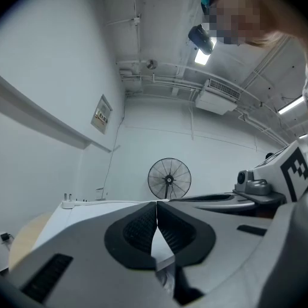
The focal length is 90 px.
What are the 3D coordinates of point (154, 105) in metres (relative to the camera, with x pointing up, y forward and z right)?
(1.252, 2.185, 0.023)

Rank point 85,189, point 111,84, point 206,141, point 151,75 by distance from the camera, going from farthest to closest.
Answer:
point 206,141 > point 151,75 > point 111,84 > point 85,189

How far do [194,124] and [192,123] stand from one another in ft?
0.142

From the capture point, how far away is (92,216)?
0.581 ft

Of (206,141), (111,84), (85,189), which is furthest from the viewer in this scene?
(206,141)

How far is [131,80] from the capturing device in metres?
1.702

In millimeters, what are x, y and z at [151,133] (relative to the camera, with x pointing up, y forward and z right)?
(474, 2040, -48)

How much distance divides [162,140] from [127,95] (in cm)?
156.2

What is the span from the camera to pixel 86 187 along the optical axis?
119.4 cm

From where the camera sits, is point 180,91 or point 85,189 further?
point 180,91

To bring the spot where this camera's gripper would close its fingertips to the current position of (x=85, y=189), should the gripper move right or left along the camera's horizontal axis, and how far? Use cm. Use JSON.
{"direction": "left", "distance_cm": 107.3}

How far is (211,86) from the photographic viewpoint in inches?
55.97

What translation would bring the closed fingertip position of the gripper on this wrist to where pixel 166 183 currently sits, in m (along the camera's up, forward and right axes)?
(-0.472, 1.473, 0.215)

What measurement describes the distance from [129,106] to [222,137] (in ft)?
8.540

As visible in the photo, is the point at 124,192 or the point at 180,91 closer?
the point at 124,192

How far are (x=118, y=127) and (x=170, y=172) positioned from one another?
61.48 inches

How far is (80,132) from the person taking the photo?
3.048 feet

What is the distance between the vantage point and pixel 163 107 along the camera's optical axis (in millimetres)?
2181

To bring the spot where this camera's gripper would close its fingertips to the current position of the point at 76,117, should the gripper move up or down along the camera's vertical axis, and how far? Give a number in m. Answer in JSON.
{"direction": "up", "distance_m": 0.474}

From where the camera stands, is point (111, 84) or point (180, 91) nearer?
point (111, 84)

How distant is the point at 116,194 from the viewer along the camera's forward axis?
66.71 inches

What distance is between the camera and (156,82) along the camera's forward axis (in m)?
1.788

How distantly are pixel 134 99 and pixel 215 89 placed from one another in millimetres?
1967

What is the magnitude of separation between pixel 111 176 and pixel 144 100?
79.69 inches

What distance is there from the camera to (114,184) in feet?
5.707

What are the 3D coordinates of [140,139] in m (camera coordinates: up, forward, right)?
(0.330, 1.998, -0.288)

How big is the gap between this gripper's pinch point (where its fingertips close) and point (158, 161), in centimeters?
151.3
